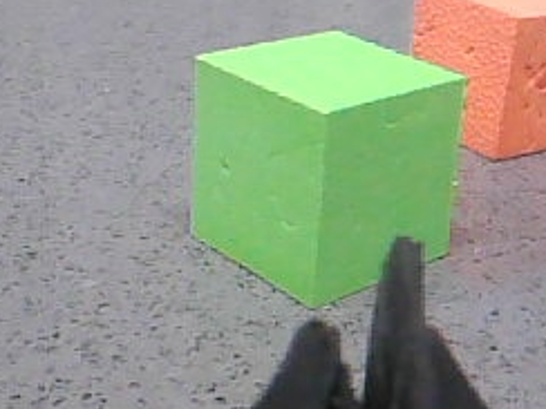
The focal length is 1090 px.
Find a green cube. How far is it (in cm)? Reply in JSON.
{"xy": [325, 166], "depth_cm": 30.4}
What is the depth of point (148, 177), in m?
0.396
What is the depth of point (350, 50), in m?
0.353
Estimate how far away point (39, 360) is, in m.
0.284
